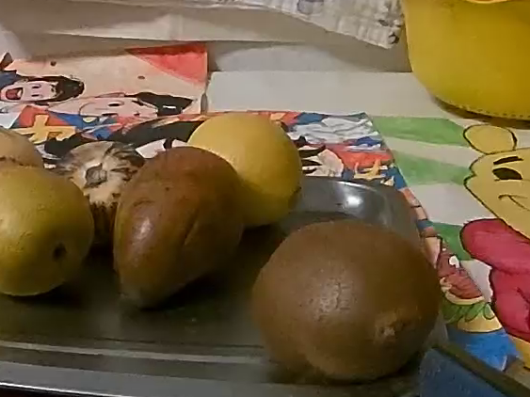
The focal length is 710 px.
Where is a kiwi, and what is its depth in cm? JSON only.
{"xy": [343, 300], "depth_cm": 19.9}
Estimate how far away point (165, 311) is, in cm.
28.0
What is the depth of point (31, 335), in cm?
26.5
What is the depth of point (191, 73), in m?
0.653
